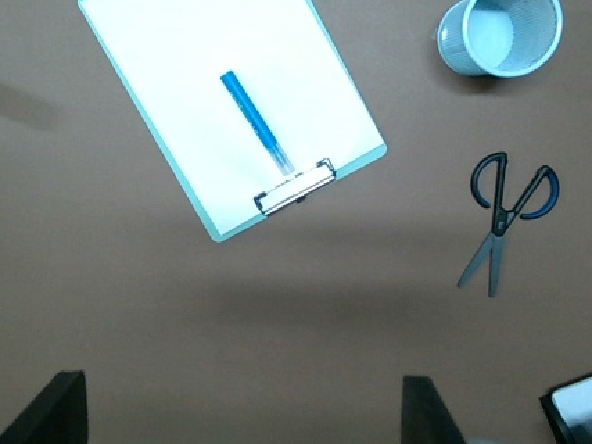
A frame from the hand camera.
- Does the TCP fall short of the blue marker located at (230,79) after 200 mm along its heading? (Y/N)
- Y
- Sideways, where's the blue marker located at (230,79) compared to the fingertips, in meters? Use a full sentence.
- The lateral move that lines the hand up with the blue marker located at (230,79) is 0.042 m to the left.
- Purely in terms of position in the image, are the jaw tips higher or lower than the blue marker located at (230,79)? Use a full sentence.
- In the image, the jaw tips appear lower than the blue marker located at (230,79).
